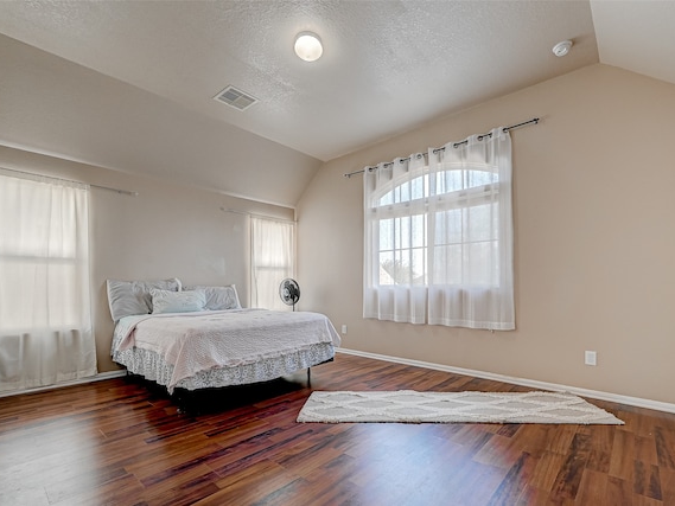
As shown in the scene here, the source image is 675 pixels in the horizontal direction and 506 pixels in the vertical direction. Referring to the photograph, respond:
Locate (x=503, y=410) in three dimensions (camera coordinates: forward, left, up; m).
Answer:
(2.60, -1.29, -1.23)

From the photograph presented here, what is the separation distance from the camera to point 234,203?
5.12m

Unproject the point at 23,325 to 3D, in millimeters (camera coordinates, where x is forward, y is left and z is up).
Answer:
(3288, 2953, -681)

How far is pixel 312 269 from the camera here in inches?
216

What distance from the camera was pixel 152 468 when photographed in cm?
190

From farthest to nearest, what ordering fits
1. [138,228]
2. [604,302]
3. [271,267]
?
[271,267], [138,228], [604,302]

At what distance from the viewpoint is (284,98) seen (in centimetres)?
360

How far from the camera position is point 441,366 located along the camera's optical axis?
3.85 m

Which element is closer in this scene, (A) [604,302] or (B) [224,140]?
(A) [604,302]

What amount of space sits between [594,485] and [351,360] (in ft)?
9.76

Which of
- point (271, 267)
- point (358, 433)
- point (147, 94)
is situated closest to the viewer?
point (358, 433)

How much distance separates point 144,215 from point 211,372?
2453 mm

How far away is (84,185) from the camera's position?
375 centimetres

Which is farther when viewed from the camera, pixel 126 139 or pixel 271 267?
pixel 271 267

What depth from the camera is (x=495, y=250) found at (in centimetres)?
342

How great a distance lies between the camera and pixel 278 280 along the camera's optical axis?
18.2ft

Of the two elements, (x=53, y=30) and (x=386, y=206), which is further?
(x=386, y=206)

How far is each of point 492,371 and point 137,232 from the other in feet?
14.2

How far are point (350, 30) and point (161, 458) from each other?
3.22m

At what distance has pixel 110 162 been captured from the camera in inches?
154

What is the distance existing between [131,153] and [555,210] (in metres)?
4.53

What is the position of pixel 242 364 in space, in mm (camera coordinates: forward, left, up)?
(2911, 802, -947)

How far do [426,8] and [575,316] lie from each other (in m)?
2.86
